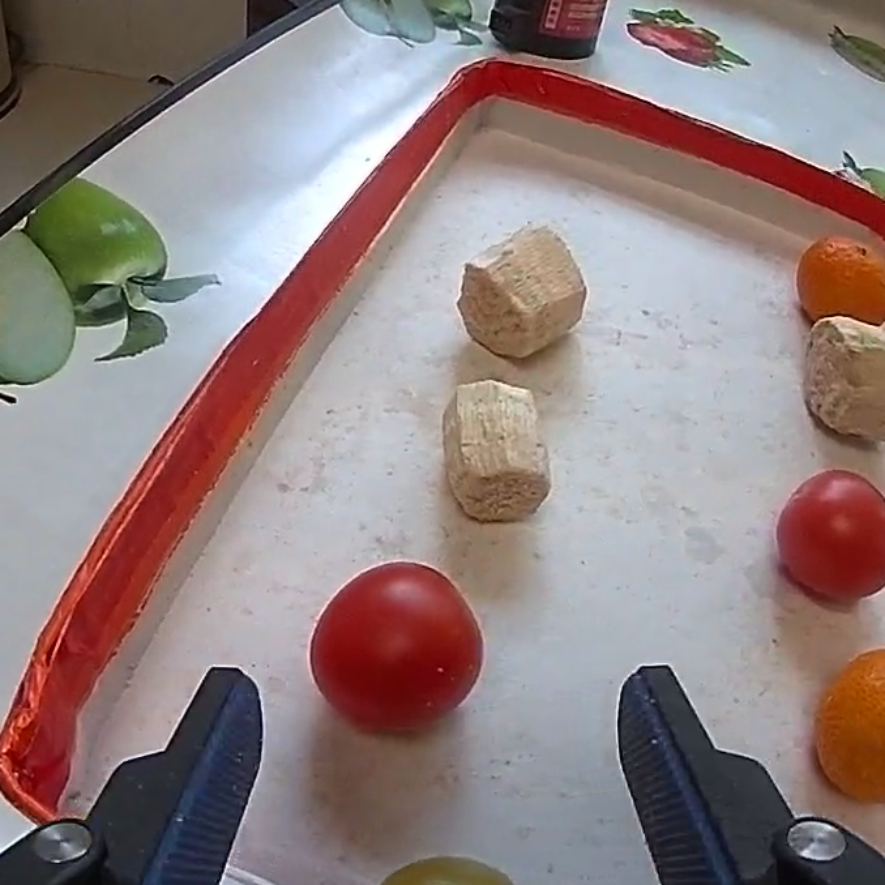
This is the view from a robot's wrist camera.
If the arm is centered on the red tomato at (394, 642) and needs to be centered on the green fruit at (97, 242), does it move right or left in the camera view? Answer in JSON.
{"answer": "left"}
Which is horizontally closer to the left edge of the image, the red tomato at (394, 642) or the small orange at (843, 277)? Answer in JSON.
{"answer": "the red tomato"}
If the two were slid sideways, each keeping its distance from the camera, until they overlapped in the picture, which of the red tomato at (394, 642) or the green fruit at (97, 242) would be partly hidden? Answer in JSON.
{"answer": "the green fruit"}
Towing the red tomato at (394, 642) and the small orange at (843, 277) away from the lens together, is the small orange at (843, 277) the trailing one? Answer in JSON.
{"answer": "no"}
Which half of a non-mirrored copy of this photo contains the small orange at (843, 277), left or right? Answer in JSON.
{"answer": "right"}
Suppose the photo is turned upside down. Does the red tomato at (394, 642) end up nearer the bottom than the small orange at (843, 277)? Answer in JSON.
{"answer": "no"}
